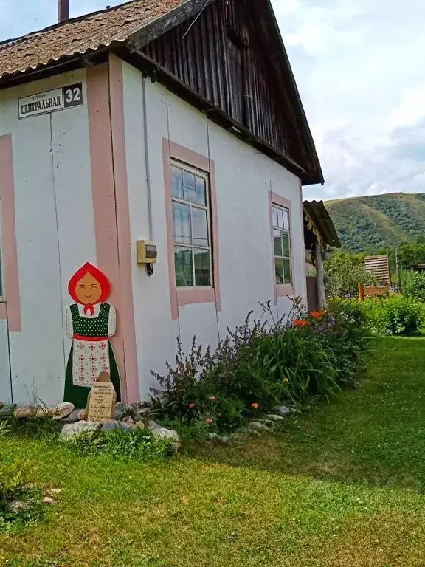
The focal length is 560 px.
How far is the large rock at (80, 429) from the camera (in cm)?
495.3
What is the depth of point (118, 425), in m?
4.943
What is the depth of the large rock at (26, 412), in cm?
558.2
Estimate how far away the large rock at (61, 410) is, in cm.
543.8
